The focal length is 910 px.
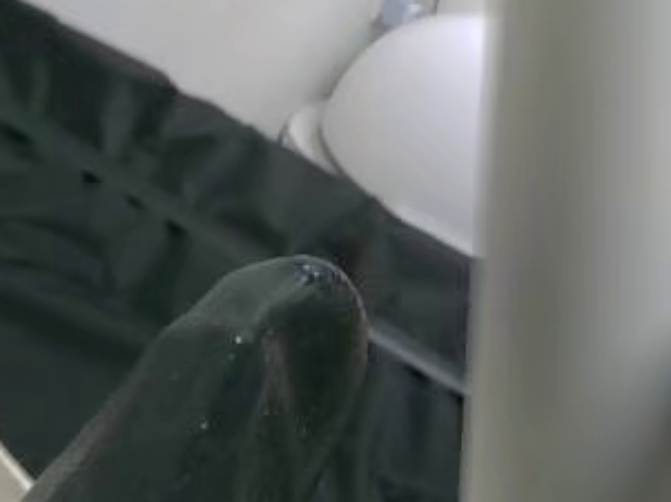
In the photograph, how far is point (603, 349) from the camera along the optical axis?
82mm

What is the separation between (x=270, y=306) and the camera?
87 millimetres

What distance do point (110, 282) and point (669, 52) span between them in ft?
1.26

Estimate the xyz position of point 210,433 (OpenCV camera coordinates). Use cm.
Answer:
(-0.9, 1.3, 6.6)

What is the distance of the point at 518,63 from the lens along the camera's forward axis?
0.08 meters

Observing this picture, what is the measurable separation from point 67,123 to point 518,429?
0.48 m

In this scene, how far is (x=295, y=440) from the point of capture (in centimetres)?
8.5

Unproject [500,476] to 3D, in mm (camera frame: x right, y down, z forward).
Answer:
(17, 23, 91)

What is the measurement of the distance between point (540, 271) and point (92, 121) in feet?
1.60

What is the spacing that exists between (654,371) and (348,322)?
34 mm

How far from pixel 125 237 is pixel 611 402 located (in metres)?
0.40

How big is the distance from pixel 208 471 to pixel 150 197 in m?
0.44

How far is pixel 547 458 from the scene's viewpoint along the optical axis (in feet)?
0.29

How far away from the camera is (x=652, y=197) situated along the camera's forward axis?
76 millimetres

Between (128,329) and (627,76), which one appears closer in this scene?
(627,76)

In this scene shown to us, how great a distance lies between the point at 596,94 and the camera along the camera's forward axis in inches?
3.03

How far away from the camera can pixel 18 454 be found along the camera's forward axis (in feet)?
1.13

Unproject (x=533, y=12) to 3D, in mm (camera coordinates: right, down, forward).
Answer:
(18, -22, 82)

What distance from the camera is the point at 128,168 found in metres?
0.51
